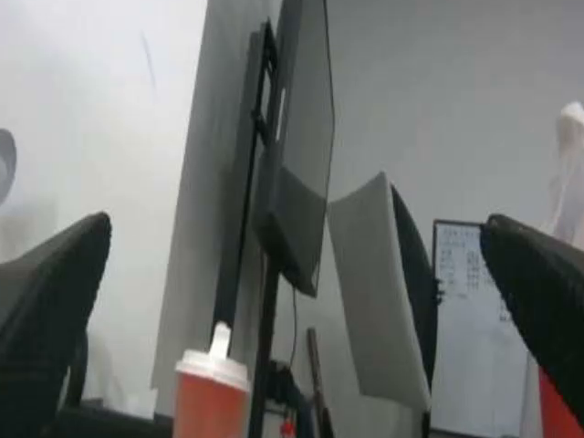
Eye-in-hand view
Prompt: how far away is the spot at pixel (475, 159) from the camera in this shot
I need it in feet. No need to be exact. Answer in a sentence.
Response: The spot at pixel (475, 159) appears at a camera distance of 10 ft.

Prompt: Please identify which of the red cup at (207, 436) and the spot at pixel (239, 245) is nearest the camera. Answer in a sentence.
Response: Looking at the red cup at (207, 436) and the spot at pixel (239, 245), what sits nearer the lens is the red cup at (207, 436).

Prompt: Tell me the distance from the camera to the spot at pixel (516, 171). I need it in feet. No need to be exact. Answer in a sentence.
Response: The z-distance from the camera to the spot at pixel (516, 171) is 10 ft.

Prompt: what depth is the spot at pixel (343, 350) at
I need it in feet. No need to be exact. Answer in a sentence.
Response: The spot at pixel (343, 350) appears at a camera distance of 9 ft.

